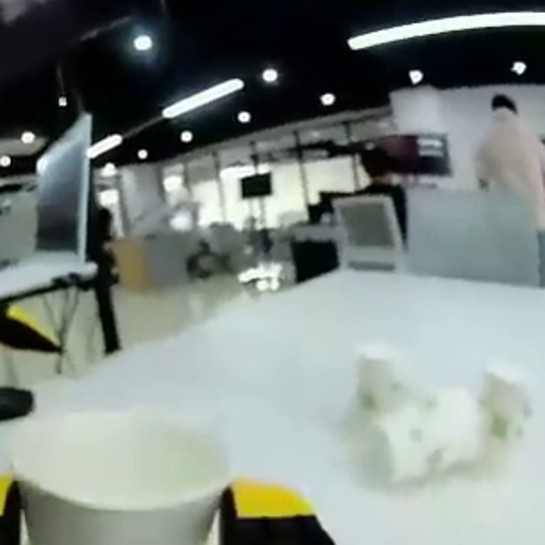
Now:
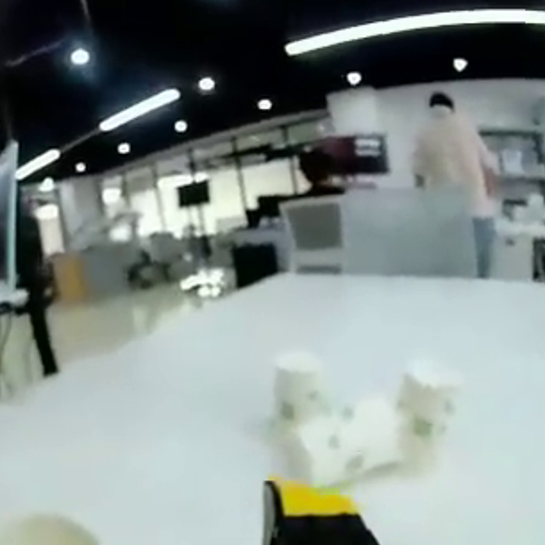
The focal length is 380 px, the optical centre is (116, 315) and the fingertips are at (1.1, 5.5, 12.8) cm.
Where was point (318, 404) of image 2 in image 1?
[403, 395]
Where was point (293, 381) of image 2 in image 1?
[376, 371]
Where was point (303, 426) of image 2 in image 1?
[386, 417]
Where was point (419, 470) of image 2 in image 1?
[494, 472]
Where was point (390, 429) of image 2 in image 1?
[471, 427]
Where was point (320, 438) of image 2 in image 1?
[403, 430]
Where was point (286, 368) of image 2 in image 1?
[372, 357]
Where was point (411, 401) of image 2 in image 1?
[492, 399]
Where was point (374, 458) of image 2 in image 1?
[453, 455]
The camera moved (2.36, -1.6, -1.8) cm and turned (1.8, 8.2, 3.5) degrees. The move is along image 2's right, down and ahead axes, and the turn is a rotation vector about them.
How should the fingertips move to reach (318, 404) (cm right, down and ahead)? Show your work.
In image 1: (403, 395)
Lens distortion: too large to triangulate
Depth: about 28.1 cm
Right of the camera: about 17.0 cm
Down from the camera: about 7.5 cm
Offset = (right, down, depth) - fingertips = (17.0, 7.5, 28.1) - (1.1, 5.5, 12.8) = (15.9, 2.0, 15.3) cm
Between the fingers? no
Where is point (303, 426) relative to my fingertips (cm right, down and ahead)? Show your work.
In image 1: (386, 417)
Lens distortion: too large to triangulate
Depth: about 26.6 cm
Right of the camera: about 14.8 cm
Down from the camera: about 8.8 cm
Offset = (right, down, depth) - fingertips = (14.8, 8.8, 26.6) - (1.1, 5.5, 12.8) = (13.7, 3.3, 13.8) cm
Between the fingers? no
